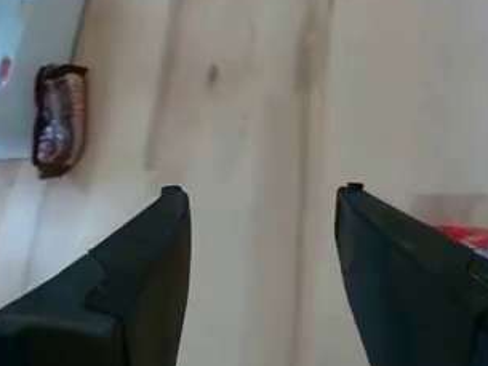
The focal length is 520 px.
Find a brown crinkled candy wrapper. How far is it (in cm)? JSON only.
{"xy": [61, 90], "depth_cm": 39.4}
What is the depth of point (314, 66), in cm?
31.8
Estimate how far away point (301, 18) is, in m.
0.335
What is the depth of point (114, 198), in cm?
36.1
